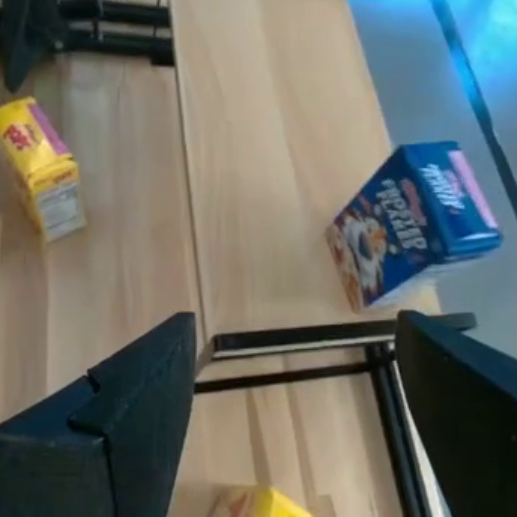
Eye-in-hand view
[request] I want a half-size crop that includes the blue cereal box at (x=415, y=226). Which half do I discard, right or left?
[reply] left
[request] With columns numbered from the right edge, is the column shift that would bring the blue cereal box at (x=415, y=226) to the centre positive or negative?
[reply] positive
